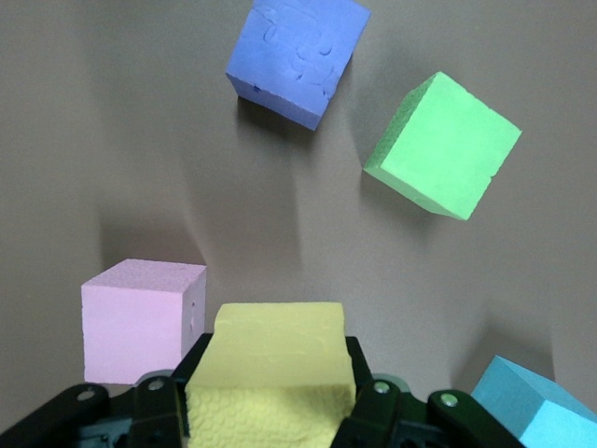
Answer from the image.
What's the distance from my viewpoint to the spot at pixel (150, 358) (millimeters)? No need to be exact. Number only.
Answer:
217
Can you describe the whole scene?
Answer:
Several coloured blocks are spread out on a plain grey surface, casting soft shadows. At the bottom, a black gripper has a yellow block between its fingers. Blue and green blocks lie toward the top, with a pink one on the left and a light blue one in the lower right corner.
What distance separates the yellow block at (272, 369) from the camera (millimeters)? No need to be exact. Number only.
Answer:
130
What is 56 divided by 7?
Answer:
It's 8
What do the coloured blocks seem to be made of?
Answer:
Foam, by the look of it
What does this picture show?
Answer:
A view from a robot gripper holding a yellow block above a grey surface, with blue, green, pink and light blue blocks lying around it.
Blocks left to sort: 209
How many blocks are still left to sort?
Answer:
There are 209 blocks left to sort.
